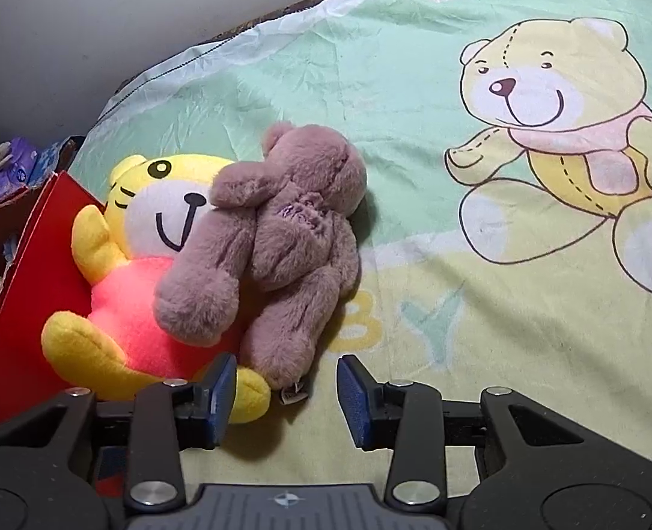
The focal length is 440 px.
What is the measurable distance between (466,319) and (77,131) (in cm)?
86.0

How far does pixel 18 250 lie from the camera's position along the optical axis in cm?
21.3

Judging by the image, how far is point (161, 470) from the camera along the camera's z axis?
0.06m

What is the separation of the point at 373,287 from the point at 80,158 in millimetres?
522

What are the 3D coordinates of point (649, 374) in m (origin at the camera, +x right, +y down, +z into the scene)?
(0.157, 0.053, 0.170)

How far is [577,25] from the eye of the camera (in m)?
0.29

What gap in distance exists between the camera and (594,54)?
27.2 cm

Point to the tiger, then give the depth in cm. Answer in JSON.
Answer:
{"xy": [133, 296], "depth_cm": 23.0}

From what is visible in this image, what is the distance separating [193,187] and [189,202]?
0.01 meters

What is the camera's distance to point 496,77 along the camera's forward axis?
0.997 ft

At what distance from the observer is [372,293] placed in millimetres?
263

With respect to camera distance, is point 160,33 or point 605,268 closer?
point 605,268

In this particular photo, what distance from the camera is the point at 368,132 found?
0.33 m

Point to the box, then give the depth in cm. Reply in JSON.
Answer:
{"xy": [12, 319], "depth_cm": 20.1}

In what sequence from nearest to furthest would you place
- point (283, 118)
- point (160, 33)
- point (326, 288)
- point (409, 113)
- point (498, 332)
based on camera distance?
point (498, 332) → point (326, 288) → point (409, 113) → point (283, 118) → point (160, 33)

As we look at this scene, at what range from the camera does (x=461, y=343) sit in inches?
8.82

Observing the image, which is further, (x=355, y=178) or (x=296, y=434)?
(x=355, y=178)

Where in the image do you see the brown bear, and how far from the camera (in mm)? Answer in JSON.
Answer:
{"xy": [283, 247], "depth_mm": 232}

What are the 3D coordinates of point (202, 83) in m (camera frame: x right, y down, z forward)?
(-0.143, -0.213, 0.485)

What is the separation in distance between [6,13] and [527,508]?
2.866ft
